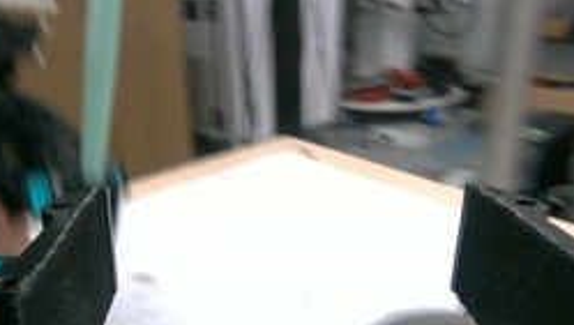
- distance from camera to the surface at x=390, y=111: 3.26 m
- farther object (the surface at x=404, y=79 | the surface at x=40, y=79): the surface at x=404, y=79
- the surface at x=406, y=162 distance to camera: 2.60 m
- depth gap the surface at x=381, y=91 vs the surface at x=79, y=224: 3.19 m
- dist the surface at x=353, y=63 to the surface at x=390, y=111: 0.47 m
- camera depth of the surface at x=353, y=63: 3.49 m
